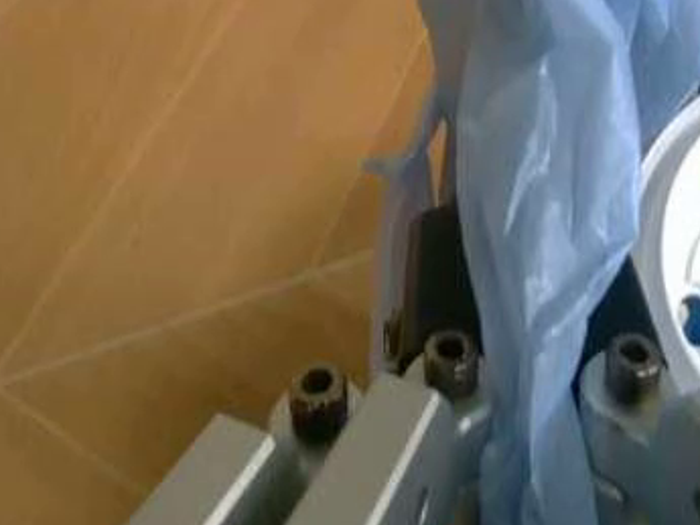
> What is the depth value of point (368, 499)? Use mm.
I'd estimate 74 millimetres.
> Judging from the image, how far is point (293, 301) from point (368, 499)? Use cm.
40.2 centimetres
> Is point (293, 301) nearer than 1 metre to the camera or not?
yes
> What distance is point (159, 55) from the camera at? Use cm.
That's 53.1 centimetres.
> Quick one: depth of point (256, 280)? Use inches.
Roughly 18.7 inches from the viewpoint.
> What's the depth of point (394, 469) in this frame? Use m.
Its depth is about 0.076 metres.
